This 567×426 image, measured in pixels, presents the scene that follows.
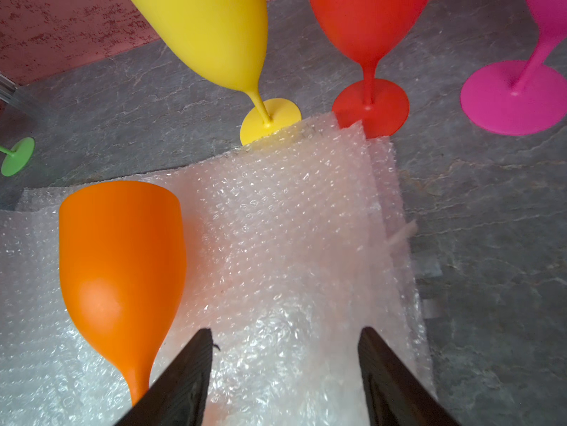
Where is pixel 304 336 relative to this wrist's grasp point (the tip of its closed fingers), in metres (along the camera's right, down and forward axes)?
(0.014, 0.029, 0.069)

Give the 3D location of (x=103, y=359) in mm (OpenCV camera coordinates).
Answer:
(-155, 117, 205)

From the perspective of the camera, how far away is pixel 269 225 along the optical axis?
20.4 centimetres

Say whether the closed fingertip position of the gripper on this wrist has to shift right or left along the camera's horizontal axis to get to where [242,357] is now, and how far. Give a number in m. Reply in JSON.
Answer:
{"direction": "left", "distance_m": 0.029}

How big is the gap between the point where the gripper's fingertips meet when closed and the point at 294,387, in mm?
82

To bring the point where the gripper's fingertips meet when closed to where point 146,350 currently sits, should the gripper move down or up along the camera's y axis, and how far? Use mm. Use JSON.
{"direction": "down", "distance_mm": 30}

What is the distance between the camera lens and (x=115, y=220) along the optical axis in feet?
0.498

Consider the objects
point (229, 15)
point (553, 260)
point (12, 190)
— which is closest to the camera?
point (229, 15)

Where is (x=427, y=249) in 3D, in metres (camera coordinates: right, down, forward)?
(0.113, 0.026, 0.189)

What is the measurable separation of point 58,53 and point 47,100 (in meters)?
0.106

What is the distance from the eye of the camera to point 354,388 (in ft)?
0.477

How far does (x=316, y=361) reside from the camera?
0.514ft

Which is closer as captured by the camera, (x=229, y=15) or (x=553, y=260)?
(x=229, y=15)

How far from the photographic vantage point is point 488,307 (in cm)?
16.6

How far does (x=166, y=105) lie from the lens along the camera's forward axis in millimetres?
347

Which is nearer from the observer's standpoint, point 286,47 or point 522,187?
point 522,187

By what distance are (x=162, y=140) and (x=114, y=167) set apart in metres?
0.081

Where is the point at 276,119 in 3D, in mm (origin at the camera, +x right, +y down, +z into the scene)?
(-8, -101, 272)

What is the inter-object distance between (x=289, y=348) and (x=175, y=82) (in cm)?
37.4

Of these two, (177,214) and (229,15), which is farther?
(177,214)

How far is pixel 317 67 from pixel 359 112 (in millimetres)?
87

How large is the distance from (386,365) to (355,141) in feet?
0.520

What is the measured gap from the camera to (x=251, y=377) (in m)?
0.166

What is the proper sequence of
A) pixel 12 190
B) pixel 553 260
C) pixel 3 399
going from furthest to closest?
pixel 12 190 → pixel 3 399 → pixel 553 260

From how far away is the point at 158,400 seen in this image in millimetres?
62

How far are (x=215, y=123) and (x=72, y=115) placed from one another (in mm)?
315

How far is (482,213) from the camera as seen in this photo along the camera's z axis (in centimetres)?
18.6
